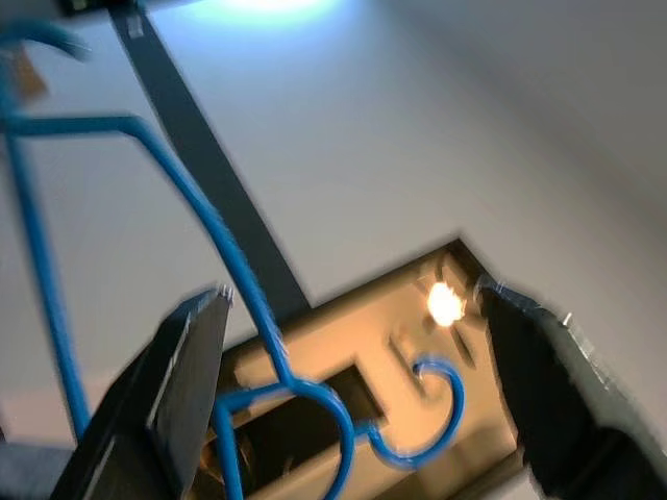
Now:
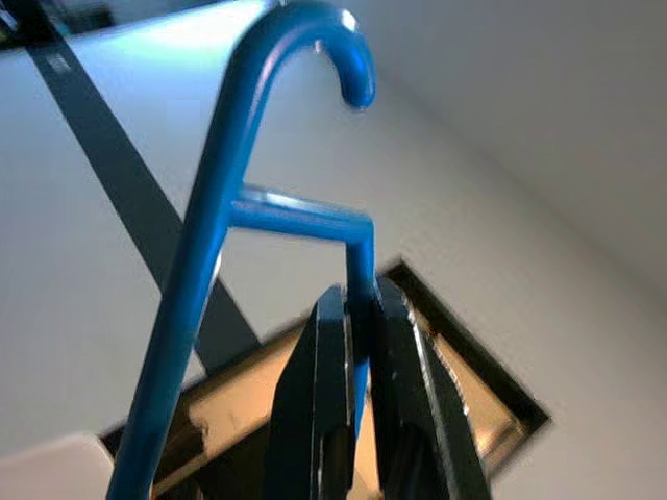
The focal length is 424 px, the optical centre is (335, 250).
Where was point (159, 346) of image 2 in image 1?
on the gripper
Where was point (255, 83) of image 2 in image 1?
moved
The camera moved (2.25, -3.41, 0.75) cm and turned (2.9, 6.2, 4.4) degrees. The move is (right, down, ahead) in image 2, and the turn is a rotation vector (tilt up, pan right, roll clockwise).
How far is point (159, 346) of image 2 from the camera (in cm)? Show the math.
Match in image 1: it moves with the camera, so can't triangulate
Depth ≈ 7.1 cm
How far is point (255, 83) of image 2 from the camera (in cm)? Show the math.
Match in image 1: it moved, so can't triangulate
Depth ≈ 6.4 cm
